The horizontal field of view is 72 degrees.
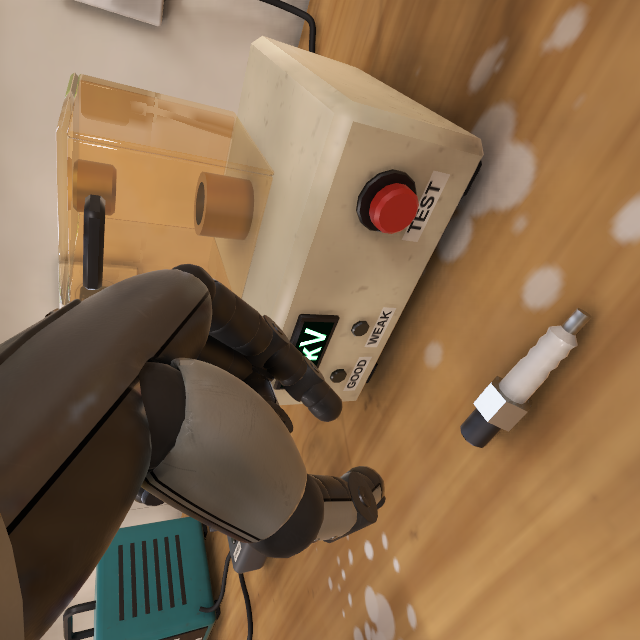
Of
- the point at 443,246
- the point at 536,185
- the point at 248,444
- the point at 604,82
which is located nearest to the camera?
the point at 248,444

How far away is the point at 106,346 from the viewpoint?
0.07 m

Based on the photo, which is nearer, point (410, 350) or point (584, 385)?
point (584, 385)

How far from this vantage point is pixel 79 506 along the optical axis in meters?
0.06

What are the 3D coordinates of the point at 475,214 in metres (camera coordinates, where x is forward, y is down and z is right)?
(0.226, -0.054, 0.080)

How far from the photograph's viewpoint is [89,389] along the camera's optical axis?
0.207 feet

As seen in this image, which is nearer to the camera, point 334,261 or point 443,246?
point 334,261

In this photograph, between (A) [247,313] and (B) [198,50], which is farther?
(B) [198,50]

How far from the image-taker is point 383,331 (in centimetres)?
26.1

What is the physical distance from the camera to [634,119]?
6.32 inches

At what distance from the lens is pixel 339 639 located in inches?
13.19

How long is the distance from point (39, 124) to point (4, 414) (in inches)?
18.51

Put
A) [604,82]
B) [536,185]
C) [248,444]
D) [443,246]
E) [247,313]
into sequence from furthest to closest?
1. [443,246]
2. [536,185]
3. [604,82]
4. [247,313]
5. [248,444]

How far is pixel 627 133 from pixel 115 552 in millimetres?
749

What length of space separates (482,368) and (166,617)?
60.8 centimetres

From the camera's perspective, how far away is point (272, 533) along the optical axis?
8.7cm

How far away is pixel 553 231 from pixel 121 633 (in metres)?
0.68

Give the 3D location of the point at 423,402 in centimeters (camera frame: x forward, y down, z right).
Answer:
(25.8, 4.8, 6.0)

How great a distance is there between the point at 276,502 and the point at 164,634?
2.166 feet

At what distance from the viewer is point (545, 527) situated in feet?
0.61

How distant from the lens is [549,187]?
0.623 ft

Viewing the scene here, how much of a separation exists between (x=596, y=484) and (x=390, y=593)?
0.554ft

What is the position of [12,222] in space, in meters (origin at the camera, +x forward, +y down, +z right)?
(0.463, -0.102, -0.322)
